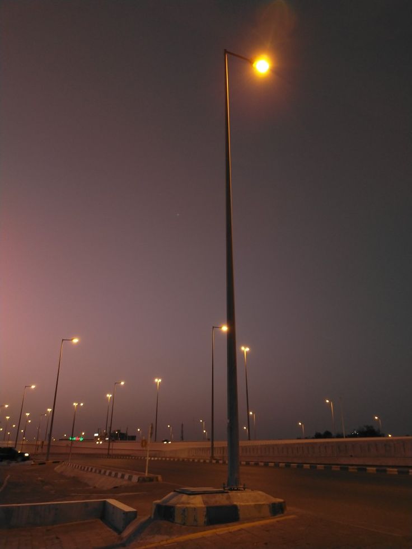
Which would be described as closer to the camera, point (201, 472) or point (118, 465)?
point (201, 472)

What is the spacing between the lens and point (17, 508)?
9070mm

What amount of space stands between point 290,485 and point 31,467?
2850 cm

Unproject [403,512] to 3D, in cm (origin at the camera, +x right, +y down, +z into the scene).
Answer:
(408, 490, 862)

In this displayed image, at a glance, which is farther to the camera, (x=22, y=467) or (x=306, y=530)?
(x=22, y=467)

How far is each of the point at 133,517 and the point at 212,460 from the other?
28.7 m

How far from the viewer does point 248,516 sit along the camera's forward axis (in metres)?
6.95

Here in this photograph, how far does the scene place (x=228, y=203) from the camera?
995 centimetres

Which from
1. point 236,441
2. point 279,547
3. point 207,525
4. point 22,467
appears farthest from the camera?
point 22,467

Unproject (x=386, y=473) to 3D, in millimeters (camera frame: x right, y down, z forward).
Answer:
(7853, 8669, 18203)

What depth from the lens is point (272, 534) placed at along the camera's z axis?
6.15m

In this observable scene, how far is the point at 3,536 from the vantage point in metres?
8.16

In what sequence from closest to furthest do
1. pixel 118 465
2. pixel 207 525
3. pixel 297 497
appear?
pixel 207 525, pixel 297 497, pixel 118 465

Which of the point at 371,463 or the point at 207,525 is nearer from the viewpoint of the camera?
the point at 207,525

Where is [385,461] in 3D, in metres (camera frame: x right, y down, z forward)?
(10.02, 10.41, 23.30)

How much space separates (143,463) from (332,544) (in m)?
31.2

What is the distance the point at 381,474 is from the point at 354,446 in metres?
8.32

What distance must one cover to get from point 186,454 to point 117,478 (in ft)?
113

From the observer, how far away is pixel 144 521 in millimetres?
7098

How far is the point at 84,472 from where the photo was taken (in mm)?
23844

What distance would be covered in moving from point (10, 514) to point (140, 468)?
19.4 meters

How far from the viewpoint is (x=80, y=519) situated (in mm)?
9508

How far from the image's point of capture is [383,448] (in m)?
23.8
